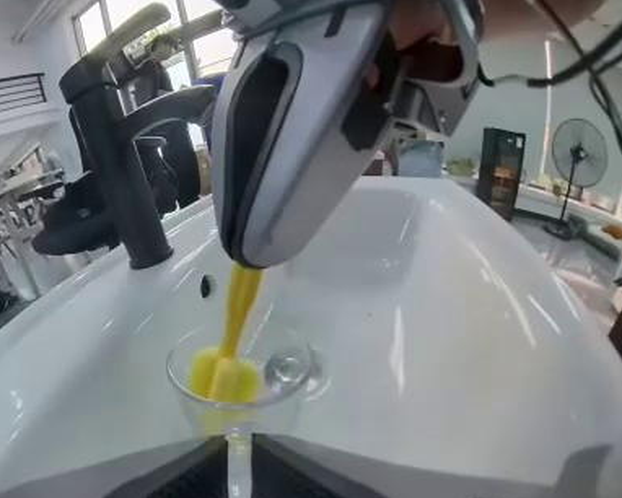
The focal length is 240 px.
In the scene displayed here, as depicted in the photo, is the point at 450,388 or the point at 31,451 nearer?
the point at 31,451

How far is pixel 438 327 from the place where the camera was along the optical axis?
0.234 metres

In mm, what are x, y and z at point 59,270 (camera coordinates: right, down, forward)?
(-1934, 55, 1276)

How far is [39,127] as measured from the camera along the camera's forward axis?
10.494 feet

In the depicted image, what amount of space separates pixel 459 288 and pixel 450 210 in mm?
135

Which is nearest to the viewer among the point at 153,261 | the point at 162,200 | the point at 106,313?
the point at 106,313

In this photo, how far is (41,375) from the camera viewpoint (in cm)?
7.1

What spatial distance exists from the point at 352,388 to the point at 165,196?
0.927 meters

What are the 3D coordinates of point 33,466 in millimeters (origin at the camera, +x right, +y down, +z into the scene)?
(-113, 89, 31)

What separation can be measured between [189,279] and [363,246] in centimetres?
27.1

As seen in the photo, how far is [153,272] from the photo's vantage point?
17.9cm

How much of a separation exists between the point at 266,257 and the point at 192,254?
0.148 meters

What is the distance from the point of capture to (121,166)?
155 millimetres

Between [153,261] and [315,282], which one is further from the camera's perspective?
[315,282]

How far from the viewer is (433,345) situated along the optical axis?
0.226 m

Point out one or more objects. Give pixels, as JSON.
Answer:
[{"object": "clear cup", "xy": [240, 381]}, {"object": "yellow brush", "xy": [236, 334]}]

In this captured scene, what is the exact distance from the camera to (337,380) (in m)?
0.224

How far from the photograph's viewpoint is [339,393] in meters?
0.211
